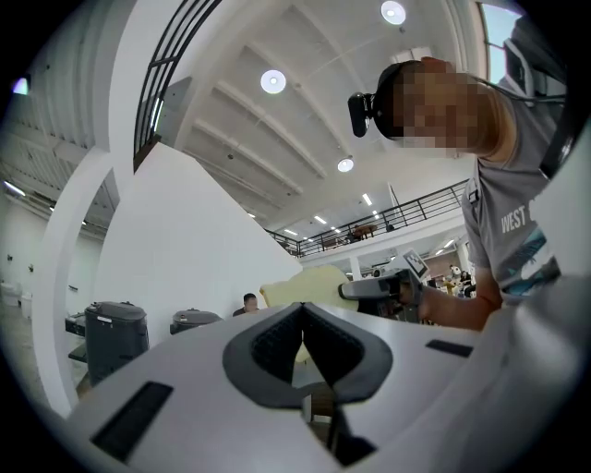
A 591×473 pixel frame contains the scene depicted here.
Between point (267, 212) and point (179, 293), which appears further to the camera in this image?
point (267, 212)

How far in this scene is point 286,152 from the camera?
198.16 inches

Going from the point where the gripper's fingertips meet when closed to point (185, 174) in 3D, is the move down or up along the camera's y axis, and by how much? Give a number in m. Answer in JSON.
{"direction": "up", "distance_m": 1.165}

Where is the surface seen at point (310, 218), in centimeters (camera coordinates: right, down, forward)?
(66.5, -103.2, 779.6)

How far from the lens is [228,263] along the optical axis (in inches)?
88.62

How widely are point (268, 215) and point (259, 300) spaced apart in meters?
6.53

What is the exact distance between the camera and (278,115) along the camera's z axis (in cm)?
370.7

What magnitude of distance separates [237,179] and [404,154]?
7.22 meters

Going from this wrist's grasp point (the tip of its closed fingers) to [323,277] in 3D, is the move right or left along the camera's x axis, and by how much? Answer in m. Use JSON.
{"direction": "right", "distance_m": 0.033}

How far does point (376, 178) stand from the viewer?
526.7 centimetres

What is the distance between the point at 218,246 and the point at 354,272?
162.67 inches

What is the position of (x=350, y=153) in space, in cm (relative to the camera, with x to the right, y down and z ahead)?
(204.3, -330.1, 487.6)

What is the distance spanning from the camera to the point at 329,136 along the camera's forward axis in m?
4.46

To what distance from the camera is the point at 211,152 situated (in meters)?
4.44

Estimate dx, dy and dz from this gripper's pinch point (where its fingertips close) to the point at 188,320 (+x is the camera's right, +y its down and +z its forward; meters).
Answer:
(-1.076, 0.757, 0.911)

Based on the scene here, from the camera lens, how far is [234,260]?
235.2 centimetres

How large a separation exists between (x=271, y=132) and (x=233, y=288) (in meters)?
5.02

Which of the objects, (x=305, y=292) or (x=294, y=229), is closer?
(x=305, y=292)

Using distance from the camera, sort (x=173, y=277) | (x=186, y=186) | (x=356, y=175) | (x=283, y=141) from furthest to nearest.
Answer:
(x=356, y=175), (x=283, y=141), (x=186, y=186), (x=173, y=277)

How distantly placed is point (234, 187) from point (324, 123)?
480.5cm

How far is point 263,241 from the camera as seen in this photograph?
3.05m

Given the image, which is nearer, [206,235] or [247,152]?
[206,235]

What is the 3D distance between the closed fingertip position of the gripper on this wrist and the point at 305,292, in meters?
0.09

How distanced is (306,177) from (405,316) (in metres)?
6.72

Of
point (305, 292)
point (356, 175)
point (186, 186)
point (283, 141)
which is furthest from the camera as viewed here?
point (356, 175)

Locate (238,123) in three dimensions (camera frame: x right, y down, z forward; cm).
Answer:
(-204.3, -385.1, 373.2)

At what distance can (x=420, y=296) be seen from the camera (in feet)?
0.64
